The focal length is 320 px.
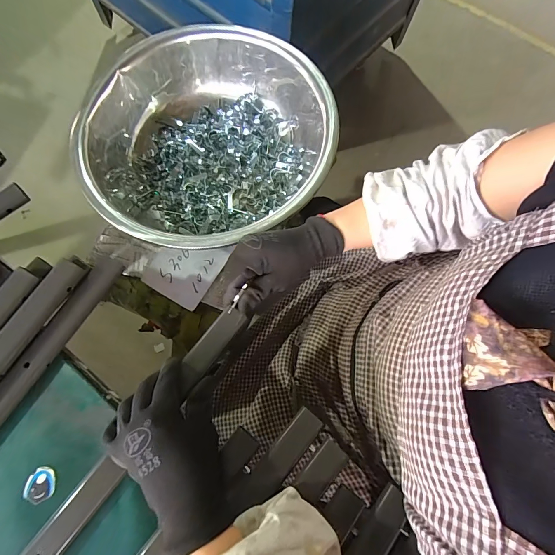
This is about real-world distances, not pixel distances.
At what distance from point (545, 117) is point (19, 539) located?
2285mm

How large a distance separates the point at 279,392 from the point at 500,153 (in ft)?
1.340

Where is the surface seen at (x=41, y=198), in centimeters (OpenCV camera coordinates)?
(-91.1, -30.2, 123.3)

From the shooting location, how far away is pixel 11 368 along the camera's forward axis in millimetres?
328

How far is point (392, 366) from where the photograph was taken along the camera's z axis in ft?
1.114

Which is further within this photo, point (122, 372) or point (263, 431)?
point (122, 372)

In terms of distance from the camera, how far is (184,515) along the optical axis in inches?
10.06

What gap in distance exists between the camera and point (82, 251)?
3.715ft

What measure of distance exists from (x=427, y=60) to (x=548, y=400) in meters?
1.831

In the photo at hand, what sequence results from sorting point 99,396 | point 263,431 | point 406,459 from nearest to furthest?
point 406,459 → point 99,396 → point 263,431

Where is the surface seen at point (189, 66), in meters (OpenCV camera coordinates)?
(-0.153, -0.366, 0.555)

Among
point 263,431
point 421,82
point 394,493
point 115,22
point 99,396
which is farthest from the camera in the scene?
point 421,82

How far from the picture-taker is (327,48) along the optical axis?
3.293 ft

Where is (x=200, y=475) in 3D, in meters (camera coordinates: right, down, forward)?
(-0.067, 0.173, 0.280)

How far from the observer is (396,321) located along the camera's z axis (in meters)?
0.363

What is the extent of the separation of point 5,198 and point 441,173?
19.92 inches

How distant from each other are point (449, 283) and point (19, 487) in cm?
44.1

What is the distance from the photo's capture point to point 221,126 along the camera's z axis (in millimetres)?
569

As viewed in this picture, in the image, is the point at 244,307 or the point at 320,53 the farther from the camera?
the point at 320,53

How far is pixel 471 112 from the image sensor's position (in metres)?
1.565

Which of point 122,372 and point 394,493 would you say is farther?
point 122,372

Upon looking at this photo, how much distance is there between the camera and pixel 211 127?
1.866 ft

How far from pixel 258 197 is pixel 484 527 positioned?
0.489 m
